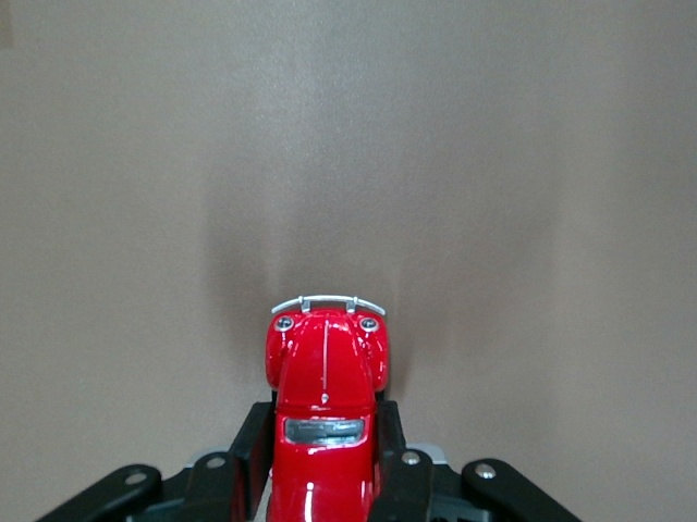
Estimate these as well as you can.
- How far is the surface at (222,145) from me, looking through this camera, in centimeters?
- 16.1 centimeters
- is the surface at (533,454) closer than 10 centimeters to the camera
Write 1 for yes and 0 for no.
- 0
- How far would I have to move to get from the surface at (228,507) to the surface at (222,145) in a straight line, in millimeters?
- 124 millimeters
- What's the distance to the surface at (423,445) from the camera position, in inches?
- 5.7 inches
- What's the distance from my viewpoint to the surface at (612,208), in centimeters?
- 16.3 centimeters
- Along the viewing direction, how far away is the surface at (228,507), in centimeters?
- 9.1 centimeters
